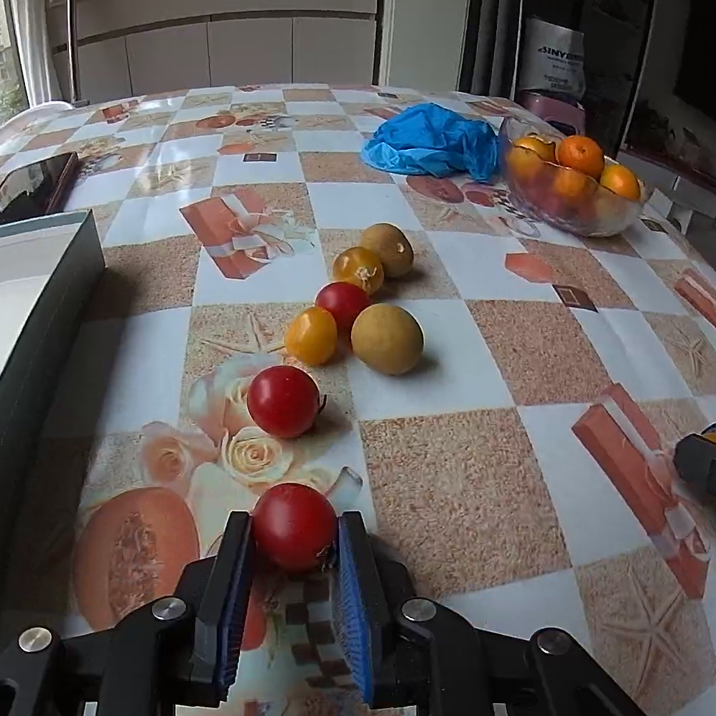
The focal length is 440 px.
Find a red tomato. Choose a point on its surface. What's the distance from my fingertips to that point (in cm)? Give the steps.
Where the fingertips would meet: at (296, 526), depth ≈ 13.1 cm
Red tomato: at (294, 518), depth ≈ 11.4 cm
Forward = object depth - fingertip depth = 11.4 - 13.1 = -1.7 cm
Right of the fingertips ≈ -0.1 cm
Down from the fingertips ≈ -0.7 cm
Total distance = √(forward² + right² + down²) = √((-1.7)² + (-0.1)² + (-0.7)²) = 1.8 cm
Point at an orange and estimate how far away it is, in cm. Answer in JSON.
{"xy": [577, 151], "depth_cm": 24.4}
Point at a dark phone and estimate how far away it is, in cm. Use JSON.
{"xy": [34, 190], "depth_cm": 28.1}
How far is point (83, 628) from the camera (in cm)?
11.0
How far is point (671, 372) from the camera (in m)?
0.178
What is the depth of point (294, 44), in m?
1.132
